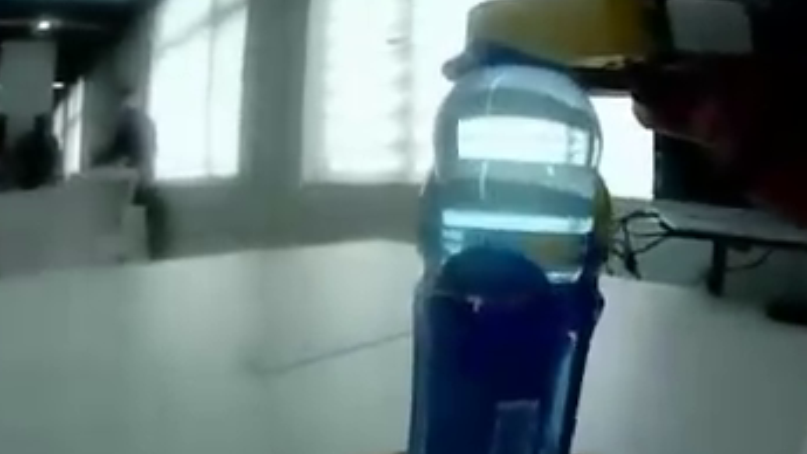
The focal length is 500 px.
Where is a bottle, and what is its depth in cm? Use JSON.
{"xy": [513, 211], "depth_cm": 14.5}
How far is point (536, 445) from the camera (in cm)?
16.2
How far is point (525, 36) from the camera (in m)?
0.140
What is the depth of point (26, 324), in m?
0.511
